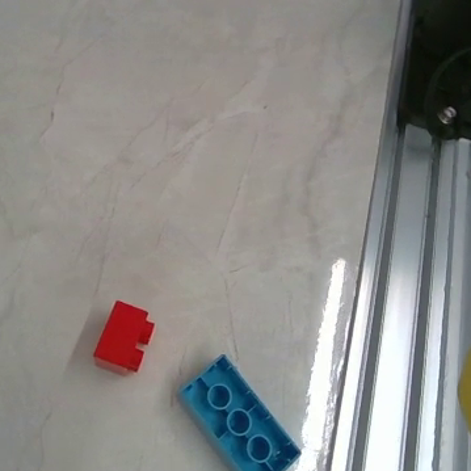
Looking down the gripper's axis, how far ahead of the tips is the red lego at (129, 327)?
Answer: 14.4 cm
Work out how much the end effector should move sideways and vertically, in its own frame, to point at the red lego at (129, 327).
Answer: 3.7 cm to the left; 12.0 cm down
